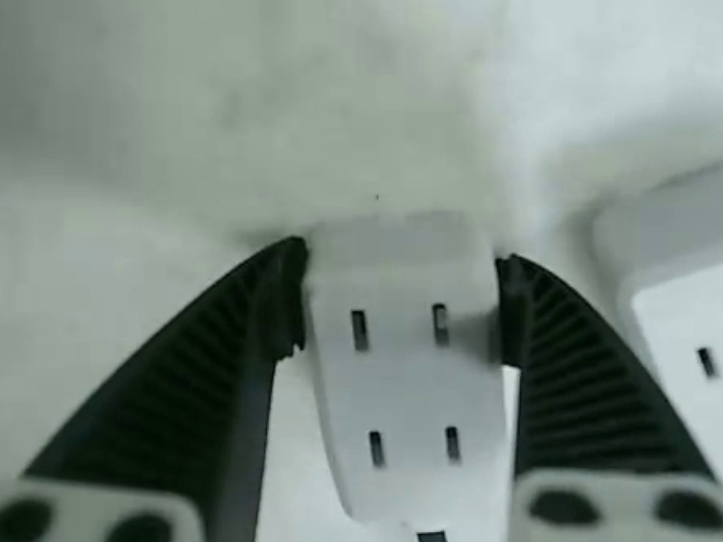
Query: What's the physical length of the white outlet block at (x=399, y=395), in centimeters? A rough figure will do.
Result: 6 centimeters
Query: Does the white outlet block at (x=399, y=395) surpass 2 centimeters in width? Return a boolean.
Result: true
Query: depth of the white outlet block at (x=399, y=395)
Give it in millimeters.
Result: 124 millimeters
